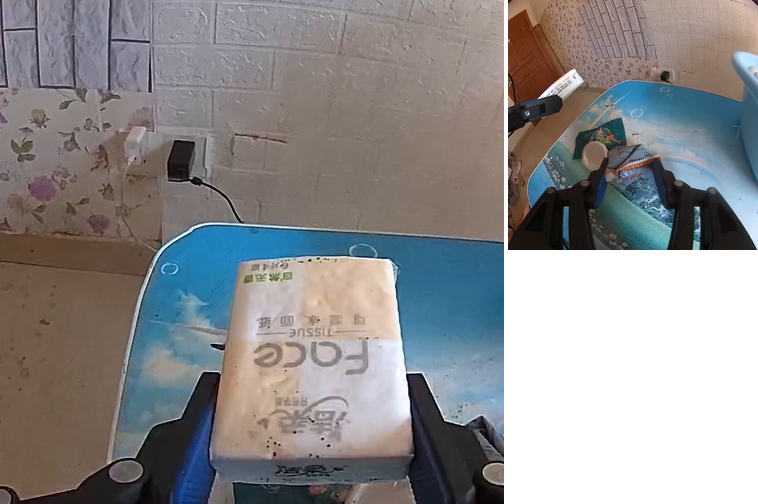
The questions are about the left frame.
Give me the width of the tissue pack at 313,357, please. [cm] Around 4.5 centimetres across.
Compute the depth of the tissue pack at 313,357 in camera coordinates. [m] It's roughly 0.108 metres from the lens.
